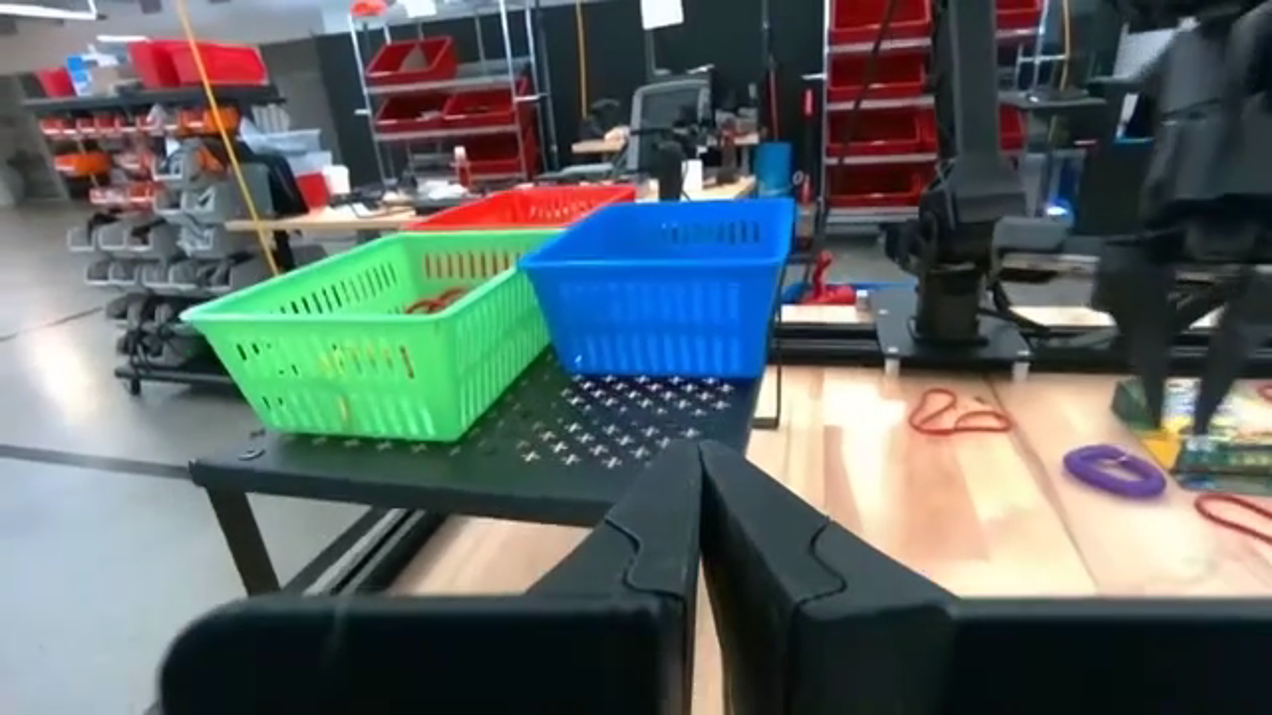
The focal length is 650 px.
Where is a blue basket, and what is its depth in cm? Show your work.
Location: (656, 279)
Edges: (535, 287), (778, 287)
Size in the image = 778 - 535 = 243 px
Physical size ≈ 10.0 cm
Distance = focal length * physical size / size in the image = 650 * 10.0 / 243 = 26.7 cm
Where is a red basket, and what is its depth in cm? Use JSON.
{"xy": [412, 60], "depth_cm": 461.6}
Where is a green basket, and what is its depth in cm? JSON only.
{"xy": [350, 368], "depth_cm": 23.3}
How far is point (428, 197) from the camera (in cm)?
225.4
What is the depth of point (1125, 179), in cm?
317.1
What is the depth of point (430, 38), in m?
4.569
